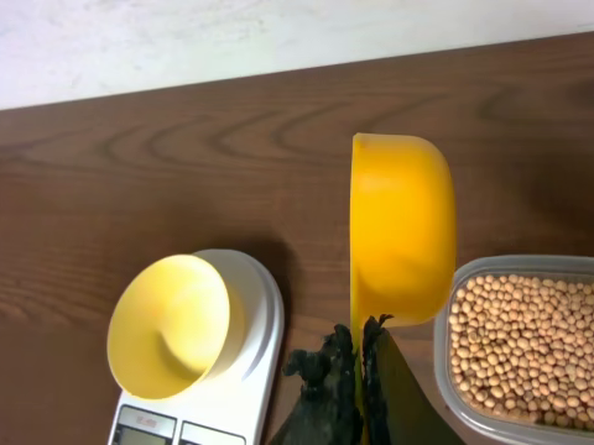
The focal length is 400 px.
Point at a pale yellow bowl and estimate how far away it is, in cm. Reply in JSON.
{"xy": [175, 329], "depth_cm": 37.5}
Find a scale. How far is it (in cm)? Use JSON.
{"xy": [214, 414], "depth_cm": 34.9}
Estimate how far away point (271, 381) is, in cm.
35.5
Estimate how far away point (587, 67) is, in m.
0.412
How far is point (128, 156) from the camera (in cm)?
55.8
